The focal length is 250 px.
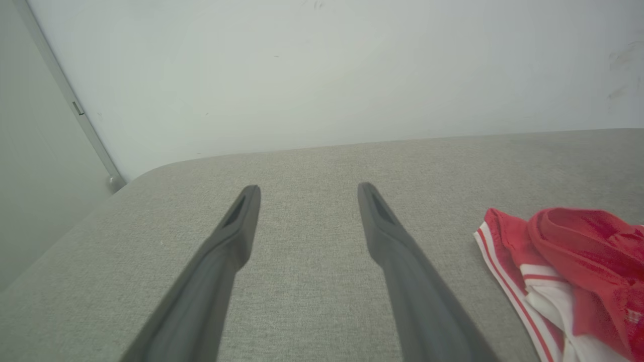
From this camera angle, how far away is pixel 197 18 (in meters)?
0.540

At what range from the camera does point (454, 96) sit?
0.609m

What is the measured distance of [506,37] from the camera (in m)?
0.538

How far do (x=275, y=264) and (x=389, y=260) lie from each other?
18.7cm

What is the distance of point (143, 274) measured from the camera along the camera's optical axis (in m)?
0.246

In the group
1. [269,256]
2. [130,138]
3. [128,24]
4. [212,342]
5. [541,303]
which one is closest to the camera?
[212,342]

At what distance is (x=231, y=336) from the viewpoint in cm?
18.9

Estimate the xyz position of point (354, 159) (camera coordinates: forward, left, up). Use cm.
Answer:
(41.3, -5.5, 2.4)

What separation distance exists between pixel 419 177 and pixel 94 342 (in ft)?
1.258

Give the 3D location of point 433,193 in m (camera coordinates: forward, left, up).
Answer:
(0.306, -0.140, -0.025)

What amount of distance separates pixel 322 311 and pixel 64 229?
77.9cm

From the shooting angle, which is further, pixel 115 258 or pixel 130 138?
pixel 130 138

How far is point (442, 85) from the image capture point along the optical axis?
59.7 cm

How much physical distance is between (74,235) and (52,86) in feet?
1.668

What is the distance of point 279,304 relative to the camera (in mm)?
206

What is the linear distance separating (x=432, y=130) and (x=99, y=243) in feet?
2.325

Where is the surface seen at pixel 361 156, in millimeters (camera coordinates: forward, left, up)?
(422, -69, 30)

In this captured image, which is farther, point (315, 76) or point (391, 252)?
point (315, 76)

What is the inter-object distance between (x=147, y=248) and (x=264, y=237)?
140mm

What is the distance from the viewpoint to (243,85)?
0.612 meters

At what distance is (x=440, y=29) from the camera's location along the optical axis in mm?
537

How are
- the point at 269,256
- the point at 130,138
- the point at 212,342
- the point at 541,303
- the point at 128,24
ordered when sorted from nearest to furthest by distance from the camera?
the point at 212,342 → the point at 541,303 → the point at 269,256 → the point at 128,24 → the point at 130,138

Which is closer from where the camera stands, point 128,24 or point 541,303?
point 541,303
